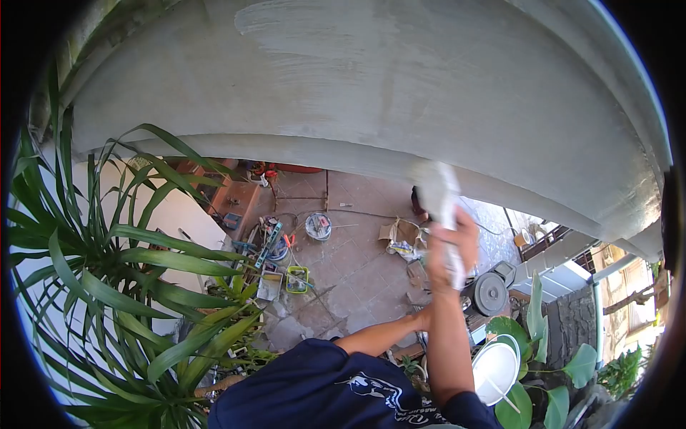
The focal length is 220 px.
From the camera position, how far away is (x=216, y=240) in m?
2.098

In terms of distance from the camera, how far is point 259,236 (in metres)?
2.524

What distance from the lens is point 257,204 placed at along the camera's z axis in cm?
281.0

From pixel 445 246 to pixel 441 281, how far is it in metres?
0.055

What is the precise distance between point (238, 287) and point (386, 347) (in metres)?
1.553

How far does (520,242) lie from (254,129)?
396.1 cm

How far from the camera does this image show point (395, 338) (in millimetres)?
438

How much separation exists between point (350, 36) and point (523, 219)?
4.536 metres

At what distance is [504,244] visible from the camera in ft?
9.025

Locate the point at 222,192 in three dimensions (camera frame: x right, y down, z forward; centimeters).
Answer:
(-163.0, -39.6, 262.6)

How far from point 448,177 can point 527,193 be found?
0.574ft

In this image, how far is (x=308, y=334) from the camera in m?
2.176

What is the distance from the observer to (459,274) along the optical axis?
0.259 meters

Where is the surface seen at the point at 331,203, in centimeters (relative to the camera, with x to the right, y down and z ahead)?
(-16.4, -24.8, 290.1)

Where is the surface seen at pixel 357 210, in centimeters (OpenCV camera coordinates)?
(19.3, -15.0, 294.3)

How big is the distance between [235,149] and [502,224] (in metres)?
3.860

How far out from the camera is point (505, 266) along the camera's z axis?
1.723 metres

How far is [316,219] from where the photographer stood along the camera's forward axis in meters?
2.432
